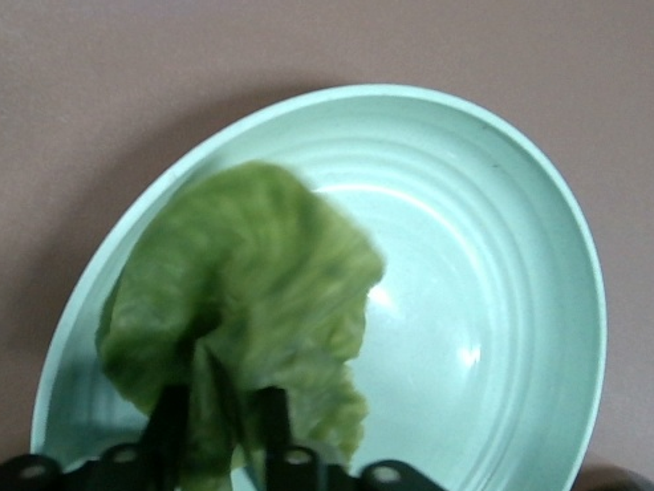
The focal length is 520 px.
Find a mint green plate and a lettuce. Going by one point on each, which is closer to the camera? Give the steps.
Mint green plate: at (491, 312), depth ≈ 19.1 cm
Lettuce: at (254, 275), depth ≈ 14.5 cm
Comparison: 14.5 < 19.1
Closer: lettuce
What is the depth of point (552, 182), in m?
0.188
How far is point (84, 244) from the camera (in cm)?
14.6
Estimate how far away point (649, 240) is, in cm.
23.5
